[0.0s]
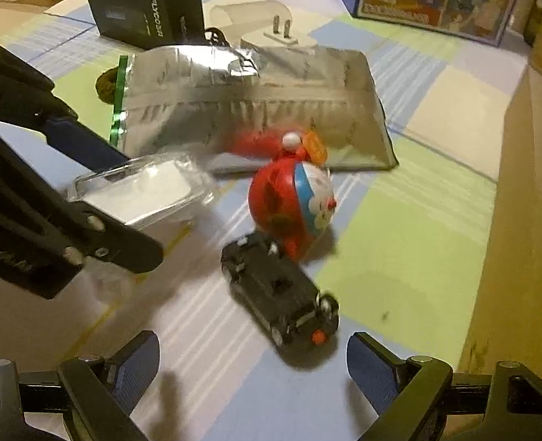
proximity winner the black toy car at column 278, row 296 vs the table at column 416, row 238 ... black toy car
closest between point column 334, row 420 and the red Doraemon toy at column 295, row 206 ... point column 334, row 420
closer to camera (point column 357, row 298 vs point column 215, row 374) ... point column 215, row 374
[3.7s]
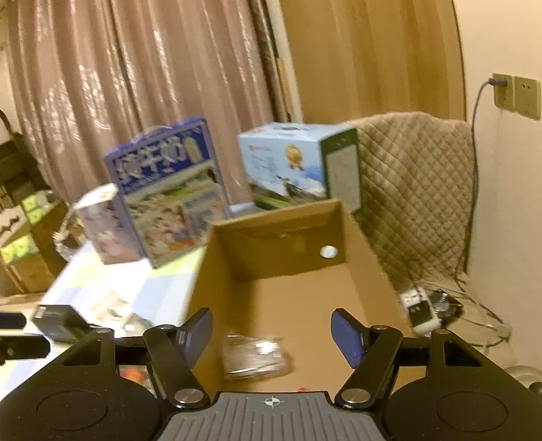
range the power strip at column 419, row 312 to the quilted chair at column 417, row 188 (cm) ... 33.7
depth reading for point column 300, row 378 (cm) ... 32.0
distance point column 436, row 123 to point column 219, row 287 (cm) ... 68.8
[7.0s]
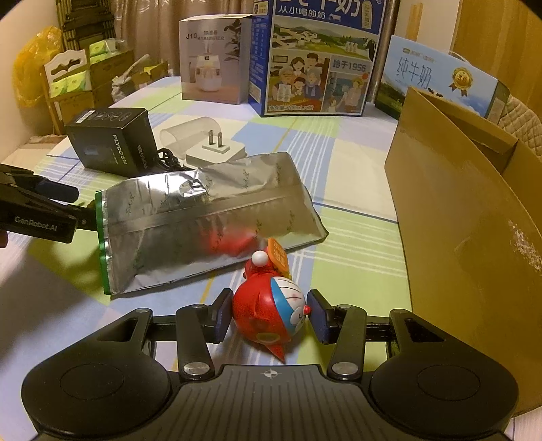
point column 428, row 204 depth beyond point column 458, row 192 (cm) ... 4.7
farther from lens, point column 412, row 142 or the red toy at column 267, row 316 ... point column 412, row 142
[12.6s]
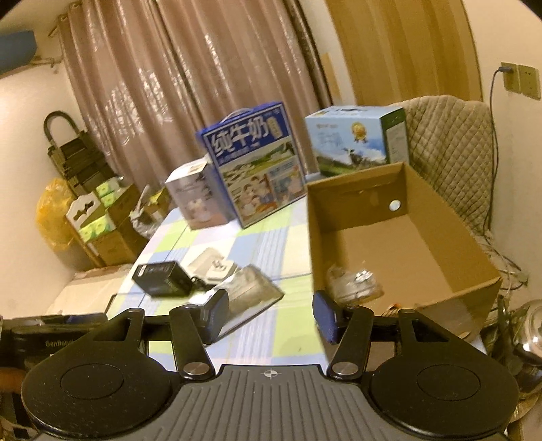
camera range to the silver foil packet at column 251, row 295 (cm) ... 43.8
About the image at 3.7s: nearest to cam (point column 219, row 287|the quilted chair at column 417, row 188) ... point column 219, row 287
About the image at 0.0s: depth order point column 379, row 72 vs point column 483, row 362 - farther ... point column 379, row 72
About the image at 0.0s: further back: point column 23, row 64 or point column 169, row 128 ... point column 169, row 128
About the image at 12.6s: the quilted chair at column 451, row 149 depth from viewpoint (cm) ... 64.8
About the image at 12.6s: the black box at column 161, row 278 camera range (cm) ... 50.4
